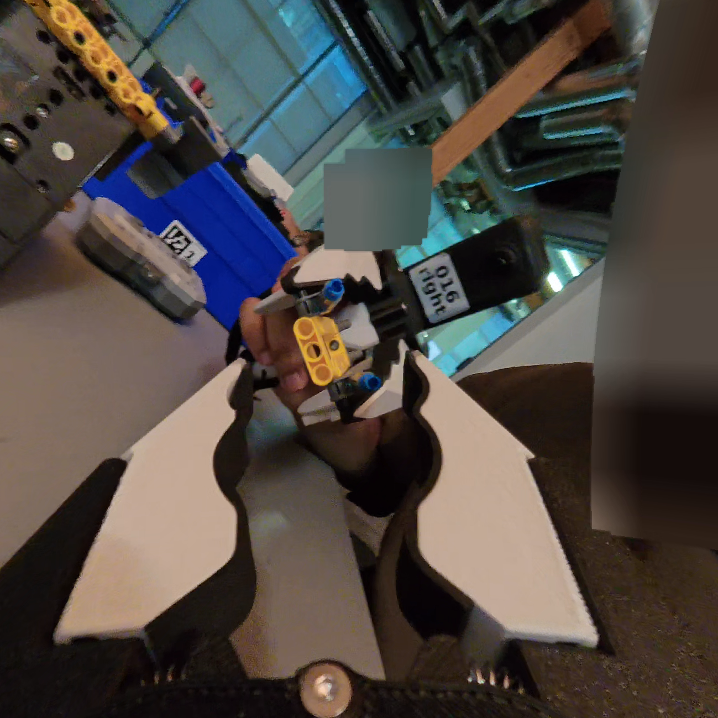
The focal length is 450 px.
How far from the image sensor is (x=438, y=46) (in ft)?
14.357

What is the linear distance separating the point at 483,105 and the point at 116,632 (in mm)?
3247

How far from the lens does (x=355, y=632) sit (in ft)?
0.852

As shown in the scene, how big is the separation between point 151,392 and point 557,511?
24.9 cm

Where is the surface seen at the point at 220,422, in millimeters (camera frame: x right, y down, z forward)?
(-32, 16, 100)

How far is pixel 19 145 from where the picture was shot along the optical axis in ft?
0.642

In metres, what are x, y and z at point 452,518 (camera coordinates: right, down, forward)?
(0.016, 0.029, 0.077)

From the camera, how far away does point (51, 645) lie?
0.053m

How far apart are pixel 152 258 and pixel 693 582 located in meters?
0.403

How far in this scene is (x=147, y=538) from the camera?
7.0 cm

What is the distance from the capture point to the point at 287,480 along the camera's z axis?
33.9 centimetres

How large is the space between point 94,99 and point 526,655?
0.882 ft

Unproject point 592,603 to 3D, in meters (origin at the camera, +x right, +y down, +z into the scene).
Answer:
(0.034, 0.037, 0.064)

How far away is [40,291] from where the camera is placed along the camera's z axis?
9.76 inches

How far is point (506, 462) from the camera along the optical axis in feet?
0.303

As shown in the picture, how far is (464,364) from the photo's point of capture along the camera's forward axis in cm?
362.5

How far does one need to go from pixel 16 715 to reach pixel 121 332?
279 mm
